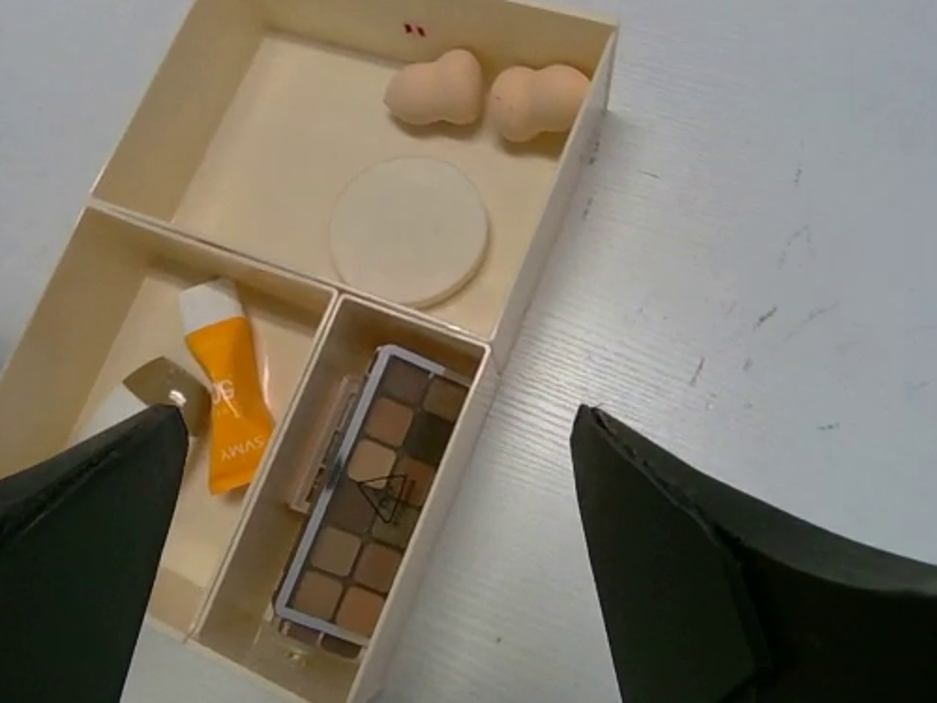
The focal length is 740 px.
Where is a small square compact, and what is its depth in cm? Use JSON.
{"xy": [390, 445], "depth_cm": 33.7}
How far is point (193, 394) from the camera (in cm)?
38.8
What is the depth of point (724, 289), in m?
0.373
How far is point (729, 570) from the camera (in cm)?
8.0
